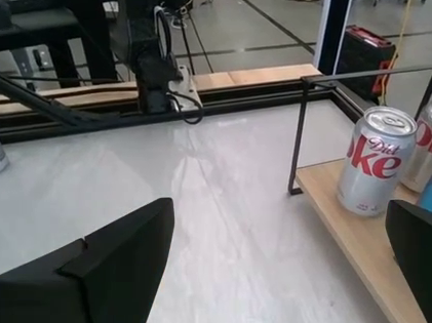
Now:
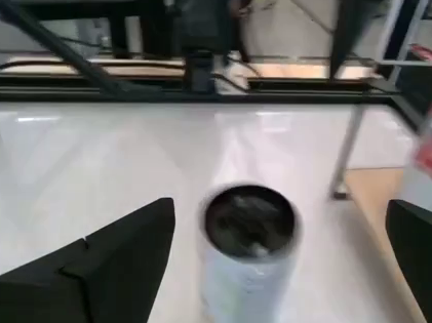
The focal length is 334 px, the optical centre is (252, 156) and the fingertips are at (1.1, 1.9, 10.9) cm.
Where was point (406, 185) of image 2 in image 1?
[346, 175]
